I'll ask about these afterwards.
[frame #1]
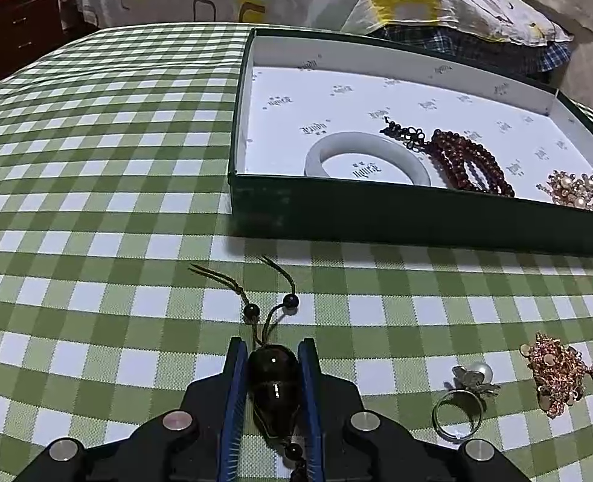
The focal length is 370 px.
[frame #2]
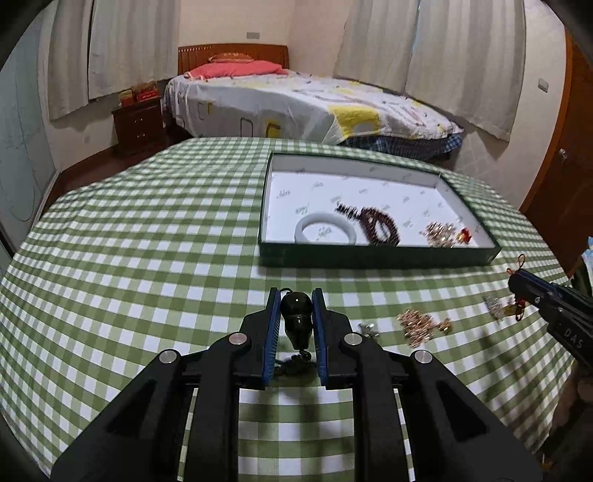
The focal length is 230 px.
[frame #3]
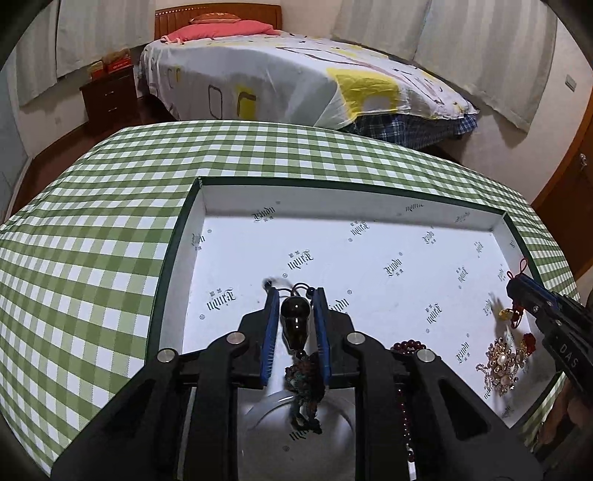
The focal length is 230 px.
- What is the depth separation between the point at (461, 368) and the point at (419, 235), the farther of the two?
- 7.2 cm
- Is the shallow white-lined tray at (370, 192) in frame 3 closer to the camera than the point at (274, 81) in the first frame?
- Yes
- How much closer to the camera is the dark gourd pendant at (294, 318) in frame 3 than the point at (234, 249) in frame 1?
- 5.2 cm
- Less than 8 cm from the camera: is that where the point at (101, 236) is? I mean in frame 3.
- No
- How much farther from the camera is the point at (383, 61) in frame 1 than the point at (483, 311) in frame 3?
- 15.6 cm
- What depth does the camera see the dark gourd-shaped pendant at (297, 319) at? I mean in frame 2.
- 11.0 cm
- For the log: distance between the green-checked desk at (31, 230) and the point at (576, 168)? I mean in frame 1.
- 40.9 cm
